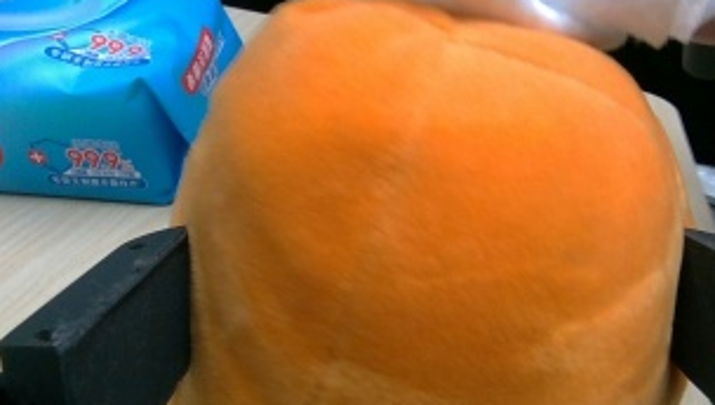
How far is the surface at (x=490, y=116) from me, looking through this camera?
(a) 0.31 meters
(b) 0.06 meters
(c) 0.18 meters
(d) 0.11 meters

b

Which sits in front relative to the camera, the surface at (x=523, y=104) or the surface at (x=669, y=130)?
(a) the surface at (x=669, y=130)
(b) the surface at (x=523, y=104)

b

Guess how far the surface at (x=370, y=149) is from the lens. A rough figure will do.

0.07 meters

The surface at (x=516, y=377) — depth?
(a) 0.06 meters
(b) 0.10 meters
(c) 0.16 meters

a

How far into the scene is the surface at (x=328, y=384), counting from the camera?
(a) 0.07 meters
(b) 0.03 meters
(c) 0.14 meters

a

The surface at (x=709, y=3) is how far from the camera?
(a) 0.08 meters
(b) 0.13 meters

a

